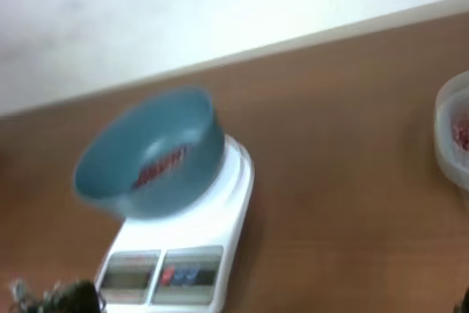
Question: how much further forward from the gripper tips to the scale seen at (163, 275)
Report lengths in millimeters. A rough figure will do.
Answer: 218

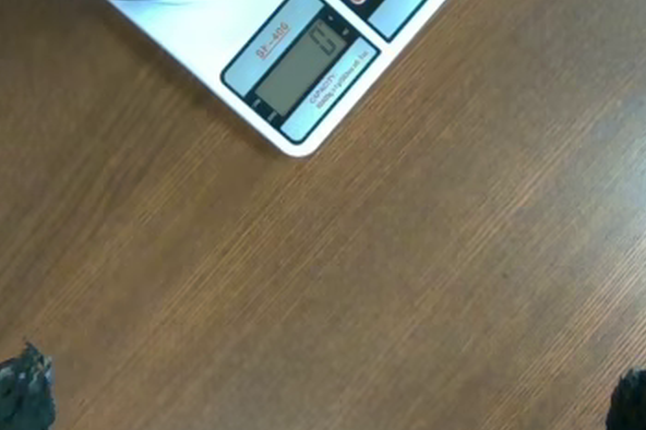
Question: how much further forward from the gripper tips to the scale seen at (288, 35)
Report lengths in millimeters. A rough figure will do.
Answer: 246

